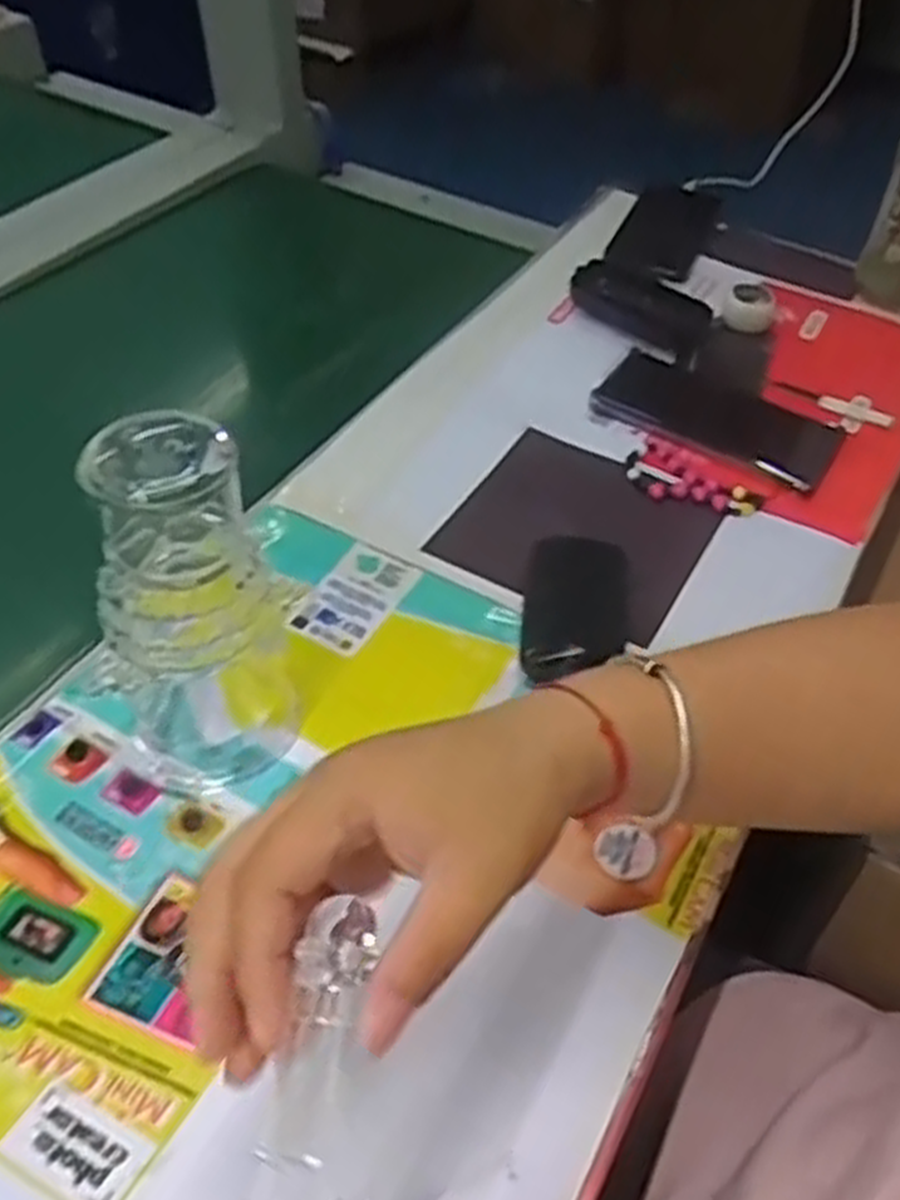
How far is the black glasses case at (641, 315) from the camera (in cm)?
76.7
